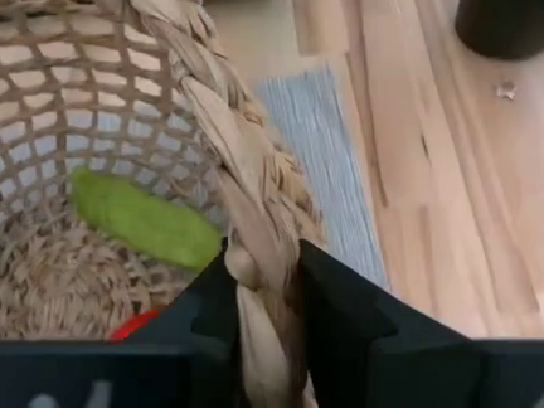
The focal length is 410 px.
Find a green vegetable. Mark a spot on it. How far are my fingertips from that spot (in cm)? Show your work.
Where the fingertips would meet: at (275, 252), depth ≈ 10.9 cm
Green vegetable: at (144, 222), depth ≈ 26.6 cm
Forward = object depth − fingertip depth = 26.6 − 10.9 = 15.7 cm
Right of the fingertips ≈ -7.0 cm
Down from the fingertips ≈ 0.7 cm
Straight-line distance = √(forward² + right² + down²) = √(15.7² + (-7.0)² + 0.7²) = 17.2 cm
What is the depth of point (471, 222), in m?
0.300
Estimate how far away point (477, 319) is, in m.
0.273
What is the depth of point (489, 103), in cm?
33.7
